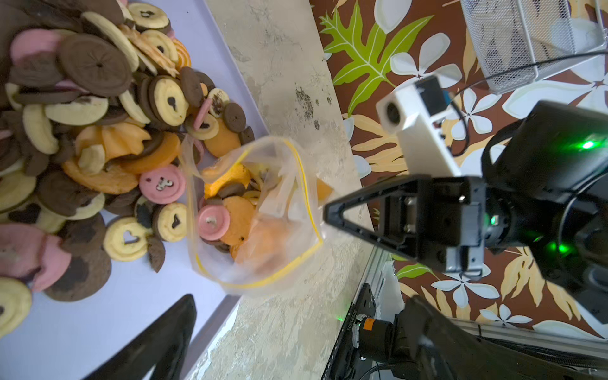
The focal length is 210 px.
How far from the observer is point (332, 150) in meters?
0.46

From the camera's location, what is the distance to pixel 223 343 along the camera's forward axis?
208 mm

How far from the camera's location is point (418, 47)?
18.01 inches

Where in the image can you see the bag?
[257, 213]

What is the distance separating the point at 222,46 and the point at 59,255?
0.760 feet

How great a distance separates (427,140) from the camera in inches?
7.17

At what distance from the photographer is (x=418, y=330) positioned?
0.288ft

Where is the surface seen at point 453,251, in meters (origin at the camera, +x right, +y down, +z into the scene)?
(0.106, 0.042, 0.150)

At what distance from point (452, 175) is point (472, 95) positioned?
0.38m

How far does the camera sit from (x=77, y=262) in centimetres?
13.2

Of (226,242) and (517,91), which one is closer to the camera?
(226,242)

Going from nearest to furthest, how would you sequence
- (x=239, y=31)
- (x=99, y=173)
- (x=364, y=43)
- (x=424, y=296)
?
(x=99, y=173) < (x=239, y=31) < (x=364, y=43) < (x=424, y=296)

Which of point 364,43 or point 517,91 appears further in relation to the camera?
point 364,43

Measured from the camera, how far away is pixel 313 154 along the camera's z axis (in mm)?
391

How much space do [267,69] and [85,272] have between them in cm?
29.9

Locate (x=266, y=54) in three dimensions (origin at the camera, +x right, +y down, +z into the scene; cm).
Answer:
(-5.6, -19.0, 32.4)

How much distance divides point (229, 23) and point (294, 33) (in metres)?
0.17

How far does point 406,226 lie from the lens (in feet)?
0.58
